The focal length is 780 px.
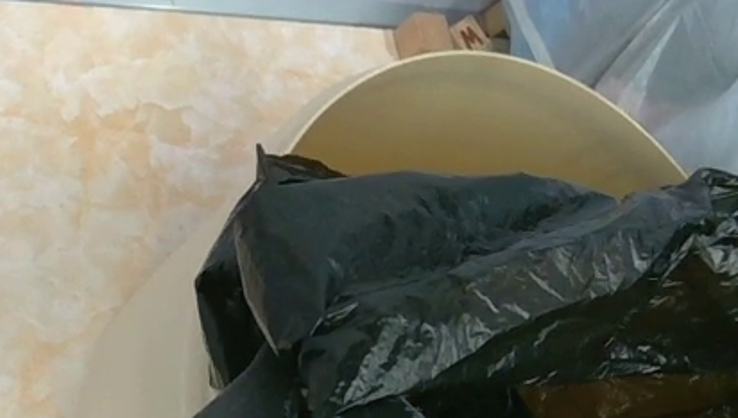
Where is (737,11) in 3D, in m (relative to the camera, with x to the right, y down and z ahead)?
(0.213, -0.114, 0.467)

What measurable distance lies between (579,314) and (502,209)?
23 millimetres

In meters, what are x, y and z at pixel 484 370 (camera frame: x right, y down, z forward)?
(0.018, 0.025, 0.123)

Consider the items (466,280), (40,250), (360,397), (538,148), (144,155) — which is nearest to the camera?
(360,397)

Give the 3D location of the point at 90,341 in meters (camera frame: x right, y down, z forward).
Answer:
(-0.152, 0.072, 0.411)

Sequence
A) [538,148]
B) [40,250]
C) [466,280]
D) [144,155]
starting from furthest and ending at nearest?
[144,155], [40,250], [538,148], [466,280]

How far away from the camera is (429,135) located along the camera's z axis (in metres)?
0.299

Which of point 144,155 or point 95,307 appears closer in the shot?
point 95,307

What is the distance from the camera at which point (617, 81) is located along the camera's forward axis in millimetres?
498

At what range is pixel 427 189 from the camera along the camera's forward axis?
13.9 centimetres

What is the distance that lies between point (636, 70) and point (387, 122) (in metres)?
0.264

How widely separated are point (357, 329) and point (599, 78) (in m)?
0.444

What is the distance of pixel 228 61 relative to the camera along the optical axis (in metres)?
0.515

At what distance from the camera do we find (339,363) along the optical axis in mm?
102

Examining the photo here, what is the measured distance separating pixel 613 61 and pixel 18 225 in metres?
0.373

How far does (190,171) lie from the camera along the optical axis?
0.475 metres

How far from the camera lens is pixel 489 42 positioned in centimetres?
61.3

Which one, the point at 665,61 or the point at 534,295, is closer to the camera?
the point at 534,295

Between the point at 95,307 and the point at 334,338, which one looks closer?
the point at 334,338

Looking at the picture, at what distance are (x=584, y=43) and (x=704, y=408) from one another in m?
0.356

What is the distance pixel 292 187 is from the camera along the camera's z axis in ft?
0.432

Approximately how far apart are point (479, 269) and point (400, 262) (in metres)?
0.012

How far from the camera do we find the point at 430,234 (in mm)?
132
